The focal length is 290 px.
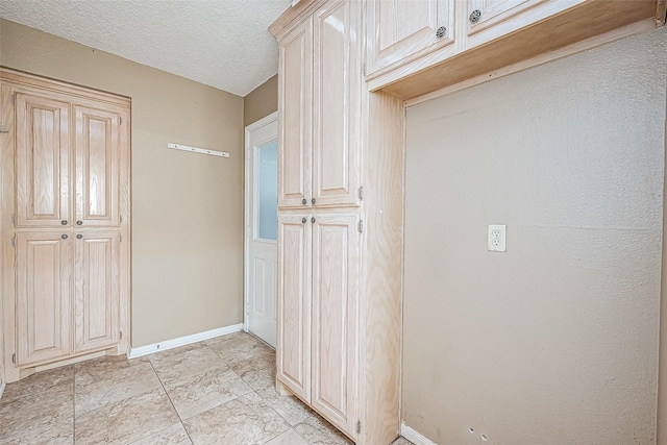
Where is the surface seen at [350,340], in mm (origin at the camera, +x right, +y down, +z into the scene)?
(88, 602, 1461)

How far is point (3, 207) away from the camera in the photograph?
203cm

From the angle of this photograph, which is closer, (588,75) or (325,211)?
(588,75)

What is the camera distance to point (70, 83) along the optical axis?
7.32ft

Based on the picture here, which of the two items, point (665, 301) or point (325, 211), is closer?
point (665, 301)

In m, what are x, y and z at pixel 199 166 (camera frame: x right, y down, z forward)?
(-1.32, -0.56, 2.82)

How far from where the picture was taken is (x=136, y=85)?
2.48 metres

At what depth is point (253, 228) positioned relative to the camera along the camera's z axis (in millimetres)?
3035

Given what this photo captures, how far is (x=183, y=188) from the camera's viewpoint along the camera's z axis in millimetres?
2736

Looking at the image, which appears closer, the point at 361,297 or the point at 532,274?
the point at 532,274

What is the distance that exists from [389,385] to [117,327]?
238 centimetres

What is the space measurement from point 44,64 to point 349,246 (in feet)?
8.69

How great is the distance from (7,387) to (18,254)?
93 centimetres

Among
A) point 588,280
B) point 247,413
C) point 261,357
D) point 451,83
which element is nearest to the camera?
point 588,280

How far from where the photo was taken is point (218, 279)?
297cm

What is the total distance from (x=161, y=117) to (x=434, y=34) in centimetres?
247

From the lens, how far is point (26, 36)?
2.04 meters

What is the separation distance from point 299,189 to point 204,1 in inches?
51.2

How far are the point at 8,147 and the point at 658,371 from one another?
12.0 feet

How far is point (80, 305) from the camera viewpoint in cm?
233

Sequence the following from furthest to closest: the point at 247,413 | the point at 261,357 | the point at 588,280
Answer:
the point at 261,357, the point at 247,413, the point at 588,280

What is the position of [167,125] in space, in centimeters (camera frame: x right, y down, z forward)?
(-153, -89, 264)

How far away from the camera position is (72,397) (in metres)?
1.91
